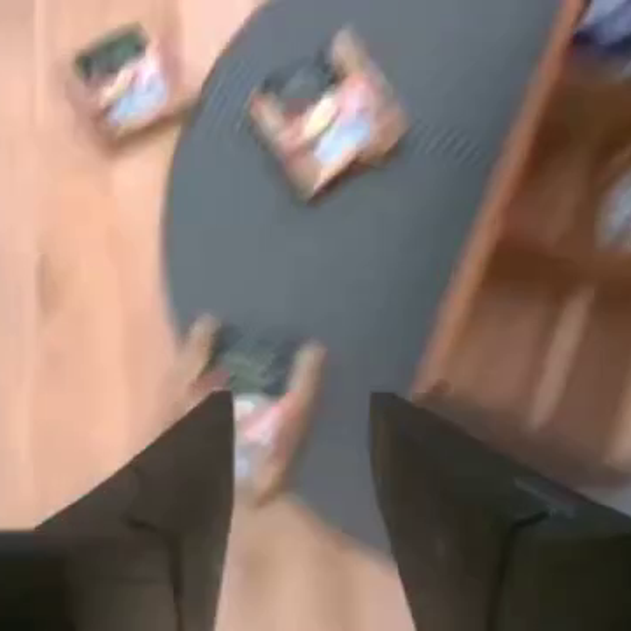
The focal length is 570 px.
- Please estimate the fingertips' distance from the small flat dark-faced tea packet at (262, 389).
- 15.7 cm.
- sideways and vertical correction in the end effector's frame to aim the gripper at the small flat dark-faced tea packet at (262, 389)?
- Left: 0.7 cm; down: 6.9 cm.
